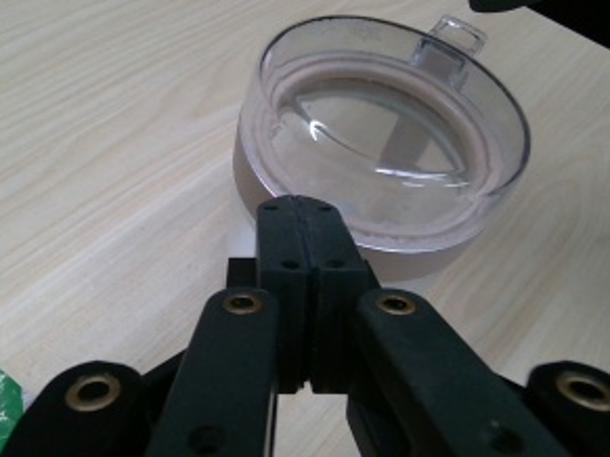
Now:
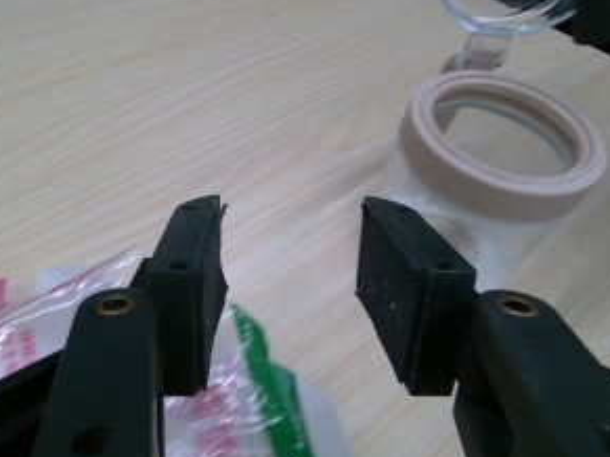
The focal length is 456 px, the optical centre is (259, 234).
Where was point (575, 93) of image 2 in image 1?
[460, 35]
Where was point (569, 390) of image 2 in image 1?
on the gripper
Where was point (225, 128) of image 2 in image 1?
[49, 99]
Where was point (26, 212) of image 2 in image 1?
out of view
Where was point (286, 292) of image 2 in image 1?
[113, 304]
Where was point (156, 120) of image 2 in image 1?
out of view
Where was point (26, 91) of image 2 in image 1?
out of view
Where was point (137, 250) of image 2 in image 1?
out of view
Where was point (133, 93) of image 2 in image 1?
out of view
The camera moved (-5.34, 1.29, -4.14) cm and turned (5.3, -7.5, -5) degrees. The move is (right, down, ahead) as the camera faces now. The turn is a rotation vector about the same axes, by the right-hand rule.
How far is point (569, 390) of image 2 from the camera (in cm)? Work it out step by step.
Same point in image 1: it moves with the camera, so can't triangulate
Depth by eye: about 5.6 cm
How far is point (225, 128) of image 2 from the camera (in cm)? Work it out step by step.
Same point in image 1: (49, 99)
Lens distortion: small
Without the rotation = (49, 99) rotated by (-5.3, 7.5, 5) degrees = (131, 135)
Disparity in x = 131 - 225 = -94 px
Pixels from centre = 131 - 259 = -128 px
Depth = (focal length * move right - pixels from centre * move ahead) / disparity = (456 * (-5.34) - (-128) * (-4.14)) / (-94) = (-2435.04 - 529.92) / (-94) = -2964.96 / (-94) = 31.5 cm
